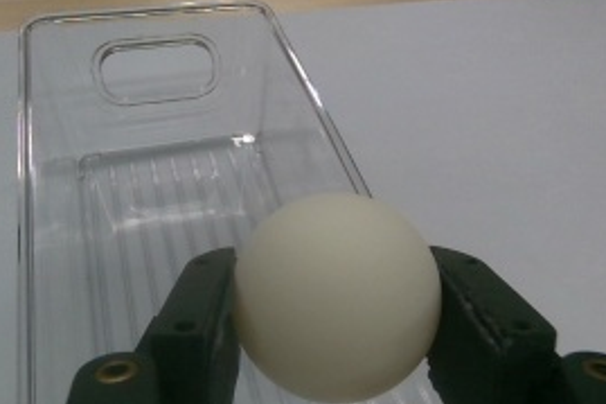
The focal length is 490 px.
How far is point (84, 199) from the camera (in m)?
0.23
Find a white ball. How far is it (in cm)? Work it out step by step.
Position in the image: (334, 271)
Edge pixels: (336, 195), (336, 402)
Size in the image = 402 - 195 = 207 px
Physical size ~ 3.2 cm
Distance = focal length * physical size / size in the image = 490 * 3.2 / 207 = 7.6 cm
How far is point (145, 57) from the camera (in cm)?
28.5
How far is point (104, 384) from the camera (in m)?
0.06
